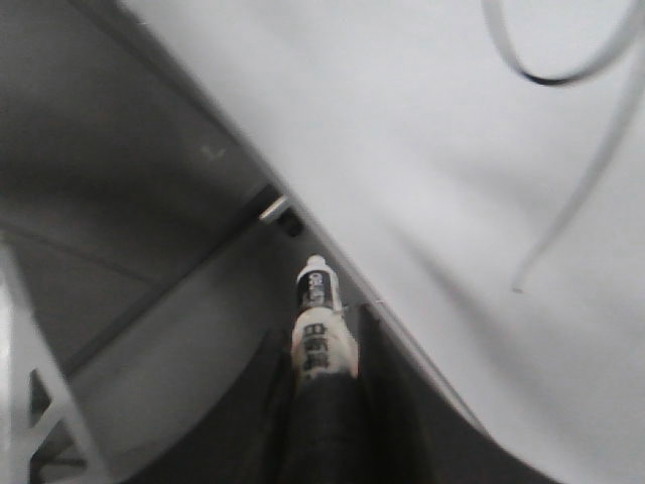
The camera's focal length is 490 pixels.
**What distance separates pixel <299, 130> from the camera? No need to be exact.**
16 inches

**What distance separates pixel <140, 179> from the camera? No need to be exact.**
39 inches

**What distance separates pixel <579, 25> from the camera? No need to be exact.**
7 inches

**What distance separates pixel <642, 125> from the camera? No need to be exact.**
6 inches

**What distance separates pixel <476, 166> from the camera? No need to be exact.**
9 inches

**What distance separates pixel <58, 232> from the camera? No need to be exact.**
38 inches

